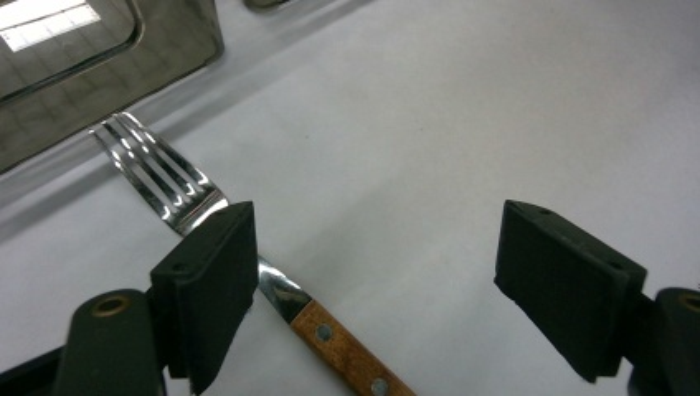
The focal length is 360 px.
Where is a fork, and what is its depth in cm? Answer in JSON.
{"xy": [184, 195], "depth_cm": 14.5}
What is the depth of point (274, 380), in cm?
12.8
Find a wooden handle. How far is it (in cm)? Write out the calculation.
Location: (370, 378)
Opposite edges: (339, 371), (363, 346)
Span in pixels = √((363 − 339)² + (371 − 346)²) = 35 px
Real span ≈ 1.2 cm
Distance from the camera = focal length × real span / span in pixels = 360 × 1.2 / 35 = 12.3 cm
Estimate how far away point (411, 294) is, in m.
0.15
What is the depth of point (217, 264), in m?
0.07
